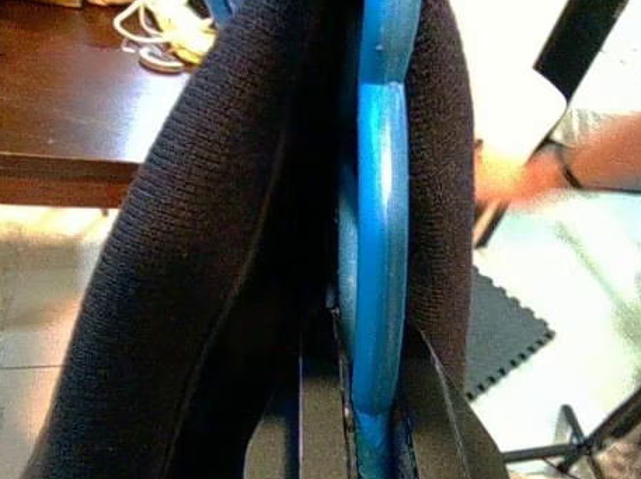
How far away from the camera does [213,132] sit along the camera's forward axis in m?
0.081

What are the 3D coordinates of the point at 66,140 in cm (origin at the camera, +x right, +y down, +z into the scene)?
(-26.9, -10.5, 59.0)

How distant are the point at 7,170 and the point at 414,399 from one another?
0.584 metres

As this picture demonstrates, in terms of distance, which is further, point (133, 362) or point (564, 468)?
point (564, 468)

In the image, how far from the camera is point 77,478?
0.090 m

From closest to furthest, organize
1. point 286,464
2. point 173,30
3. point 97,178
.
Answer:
point 286,464 → point 97,178 → point 173,30

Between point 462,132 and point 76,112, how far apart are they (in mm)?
624

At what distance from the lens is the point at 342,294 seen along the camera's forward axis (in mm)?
83

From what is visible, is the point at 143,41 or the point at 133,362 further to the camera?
the point at 143,41

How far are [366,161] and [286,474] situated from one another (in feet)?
0.145

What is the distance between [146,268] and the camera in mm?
83

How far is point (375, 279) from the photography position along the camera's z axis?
3.15 inches

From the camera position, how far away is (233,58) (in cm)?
8.0

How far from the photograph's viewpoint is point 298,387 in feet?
0.258

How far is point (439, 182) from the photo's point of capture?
9.9cm

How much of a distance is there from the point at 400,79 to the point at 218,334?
50 millimetres

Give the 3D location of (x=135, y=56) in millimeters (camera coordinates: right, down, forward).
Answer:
(-256, -253, 773)

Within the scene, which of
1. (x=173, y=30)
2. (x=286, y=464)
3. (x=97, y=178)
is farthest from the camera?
(x=173, y=30)

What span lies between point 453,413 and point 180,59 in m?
0.819

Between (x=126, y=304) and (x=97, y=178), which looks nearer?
(x=126, y=304)

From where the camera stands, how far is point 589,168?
53.2 cm

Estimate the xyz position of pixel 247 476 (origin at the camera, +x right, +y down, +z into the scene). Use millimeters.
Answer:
(-9, 29, 67)

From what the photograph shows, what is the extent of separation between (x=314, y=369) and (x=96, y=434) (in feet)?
0.127
